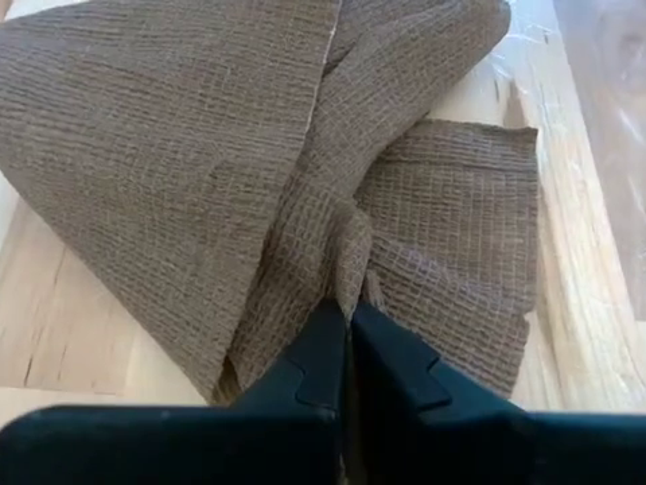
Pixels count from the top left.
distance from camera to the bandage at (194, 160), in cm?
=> I'd estimate 11.7 cm.
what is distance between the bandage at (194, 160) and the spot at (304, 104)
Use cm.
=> I get 3.6 cm.
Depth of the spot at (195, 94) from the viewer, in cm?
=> Maybe 12.7 cm.
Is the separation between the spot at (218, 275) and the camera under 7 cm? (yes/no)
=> No
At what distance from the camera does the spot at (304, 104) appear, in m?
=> About 0.127 m.
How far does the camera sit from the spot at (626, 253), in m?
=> Estimated at 0.129 m.
